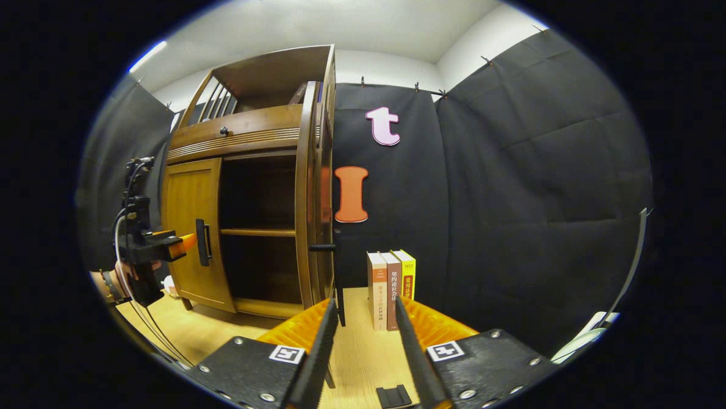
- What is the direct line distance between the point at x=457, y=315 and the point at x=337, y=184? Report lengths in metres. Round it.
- 1.09 m
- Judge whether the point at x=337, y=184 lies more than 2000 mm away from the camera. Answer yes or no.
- No
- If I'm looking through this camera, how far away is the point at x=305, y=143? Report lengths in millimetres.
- 182 mm
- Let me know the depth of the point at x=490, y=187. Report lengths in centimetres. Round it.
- 79 cm
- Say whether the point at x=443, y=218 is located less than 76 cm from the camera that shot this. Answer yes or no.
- No
